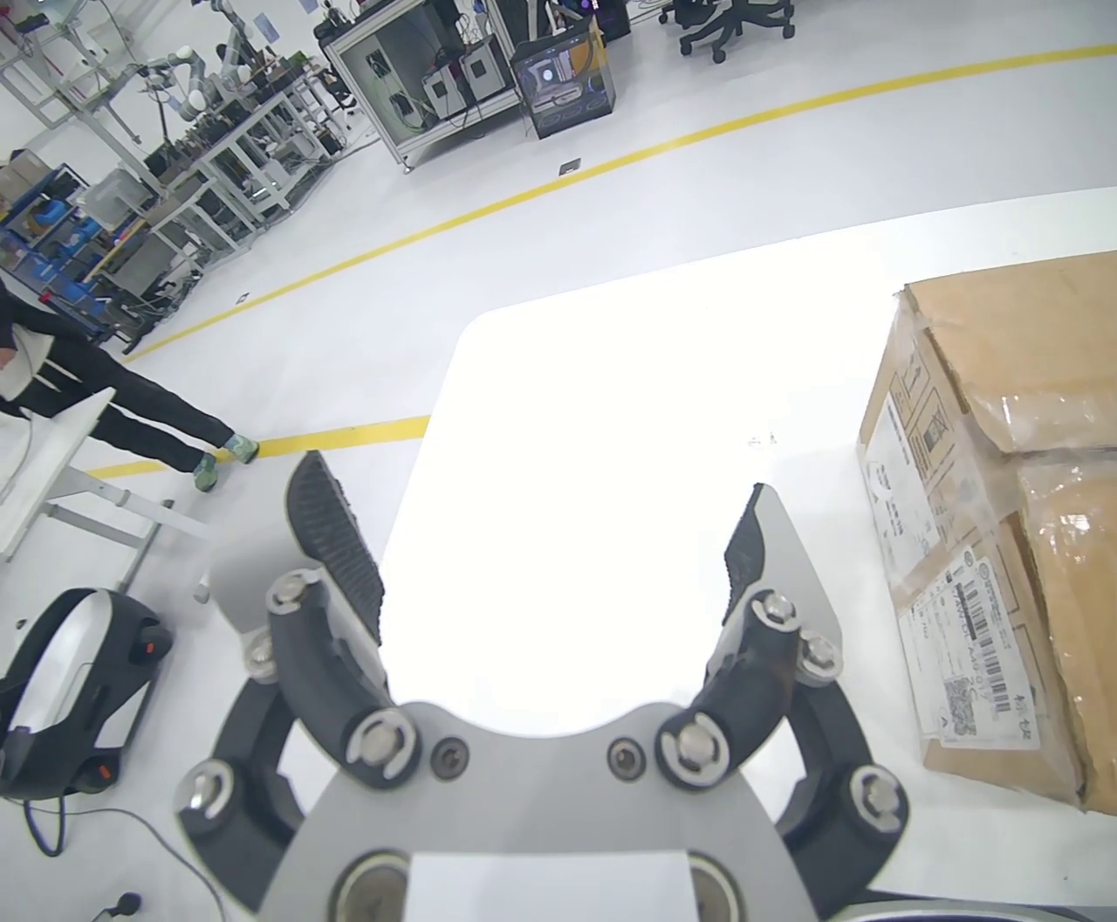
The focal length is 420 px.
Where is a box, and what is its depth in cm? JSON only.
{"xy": [987, 440], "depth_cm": 16.8}
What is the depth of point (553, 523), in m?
0.423
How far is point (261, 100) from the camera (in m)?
3.644
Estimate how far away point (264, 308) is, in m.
2.778
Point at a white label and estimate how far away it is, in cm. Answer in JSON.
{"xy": [905, 529], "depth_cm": 25.0}
